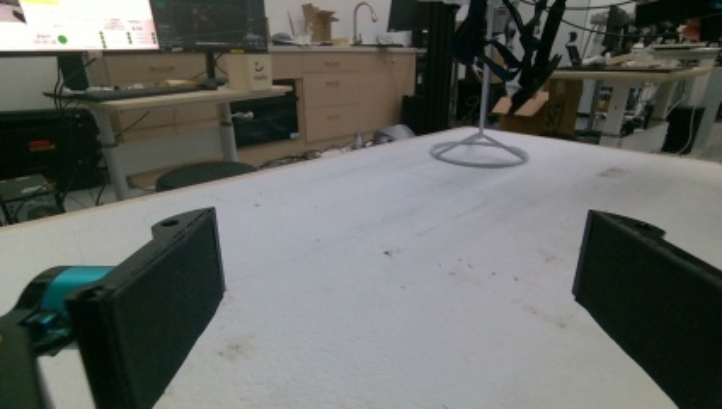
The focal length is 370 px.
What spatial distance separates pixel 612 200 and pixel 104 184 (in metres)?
2.615

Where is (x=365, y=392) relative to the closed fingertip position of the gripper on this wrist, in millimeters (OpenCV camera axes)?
(-8, 75, 47)

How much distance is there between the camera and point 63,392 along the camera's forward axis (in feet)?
0.532

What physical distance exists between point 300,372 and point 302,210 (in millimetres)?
196

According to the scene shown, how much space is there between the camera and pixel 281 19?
2.809 metres

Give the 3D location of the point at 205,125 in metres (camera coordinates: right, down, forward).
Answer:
(-0.819, -0.415, 1.938)

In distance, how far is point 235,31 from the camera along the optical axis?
1.809 metres

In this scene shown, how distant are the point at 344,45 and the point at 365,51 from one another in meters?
0.175

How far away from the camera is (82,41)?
135.5cm

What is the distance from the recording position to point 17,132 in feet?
6.487

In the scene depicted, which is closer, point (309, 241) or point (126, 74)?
point (309, 241)

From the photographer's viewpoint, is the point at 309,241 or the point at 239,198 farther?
the point at 239,198

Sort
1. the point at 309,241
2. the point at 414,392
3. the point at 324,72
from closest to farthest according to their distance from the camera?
the point at 414,392
the point at 309,241
the point at 324,72

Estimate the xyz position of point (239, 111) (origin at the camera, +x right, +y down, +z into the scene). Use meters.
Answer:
(-0.850, -0.646, 2.575)

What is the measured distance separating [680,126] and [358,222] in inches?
128.85

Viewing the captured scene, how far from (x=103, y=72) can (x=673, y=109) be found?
3.691m

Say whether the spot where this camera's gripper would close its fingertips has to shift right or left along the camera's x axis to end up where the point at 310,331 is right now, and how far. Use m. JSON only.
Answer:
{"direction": "left", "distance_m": 0.036}

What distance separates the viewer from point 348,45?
120.98 inches

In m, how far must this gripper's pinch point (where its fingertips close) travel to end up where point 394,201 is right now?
0.256

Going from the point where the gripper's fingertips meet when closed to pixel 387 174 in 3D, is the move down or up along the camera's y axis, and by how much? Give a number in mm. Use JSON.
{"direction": "up", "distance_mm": 43}

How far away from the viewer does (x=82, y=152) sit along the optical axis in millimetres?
2140

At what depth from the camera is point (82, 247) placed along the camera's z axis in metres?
0.285

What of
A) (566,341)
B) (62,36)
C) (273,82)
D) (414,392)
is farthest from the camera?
(273,82)

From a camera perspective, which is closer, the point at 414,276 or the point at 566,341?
the point at 566,341

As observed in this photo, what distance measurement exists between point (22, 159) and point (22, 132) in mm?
153

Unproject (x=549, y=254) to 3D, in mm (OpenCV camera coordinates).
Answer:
(137, 37, 268)

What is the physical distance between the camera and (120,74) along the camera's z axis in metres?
2.105
